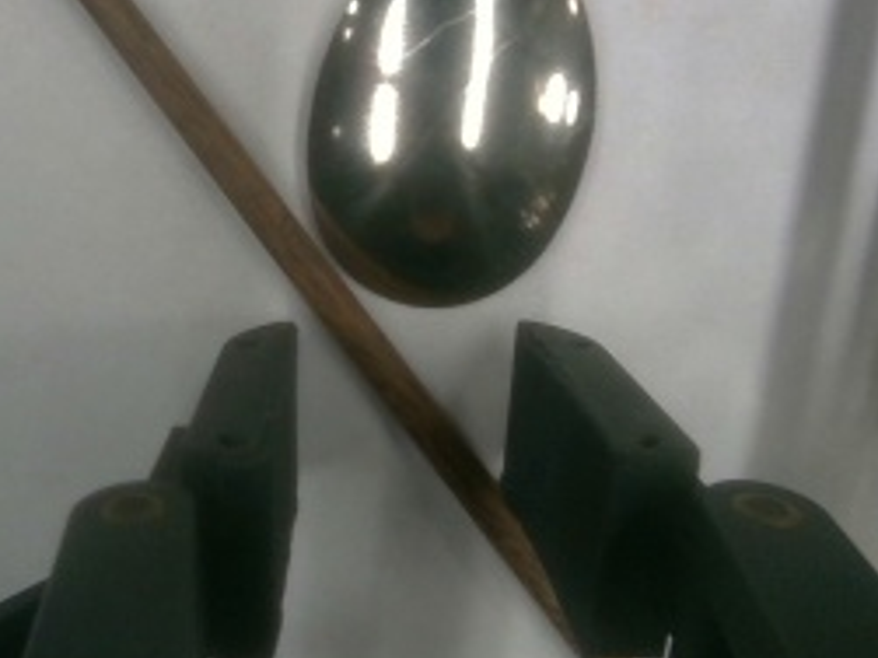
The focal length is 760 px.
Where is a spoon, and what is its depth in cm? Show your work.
Position in the image: (452, 113)
Endpoints: (313, 110), (592, 110)
Apparent size = 592 - 313 = 279 px
Physical size: about 3.8 cm
Distance = focal length * physical size / apparent size = 760 * 3.8 / 279 = 10.4 cm
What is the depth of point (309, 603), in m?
0.120
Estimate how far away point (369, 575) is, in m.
0.119
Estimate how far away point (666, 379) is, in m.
0.114
